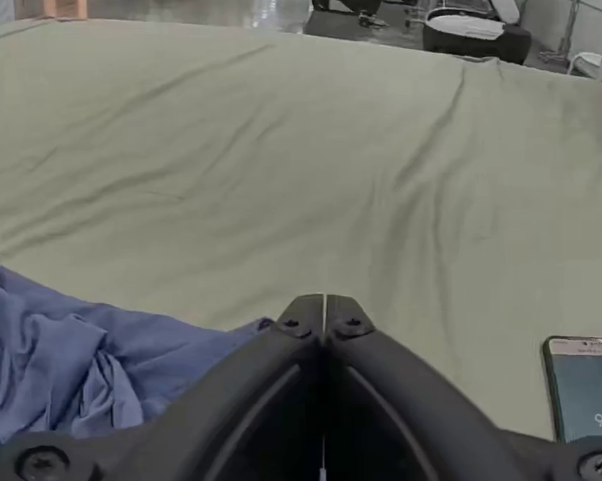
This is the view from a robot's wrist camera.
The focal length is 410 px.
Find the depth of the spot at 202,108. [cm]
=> The depth is 60.4 centimetres.
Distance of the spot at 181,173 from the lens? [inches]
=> Around 18.4 inches.
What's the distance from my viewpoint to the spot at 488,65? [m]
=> Looks like 0.930 metres.
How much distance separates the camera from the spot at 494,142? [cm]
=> Looks like 57.7 centimetres.
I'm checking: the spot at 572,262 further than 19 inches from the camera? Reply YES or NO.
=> NO
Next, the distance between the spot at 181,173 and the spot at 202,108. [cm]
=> About 18.7 centimetres.
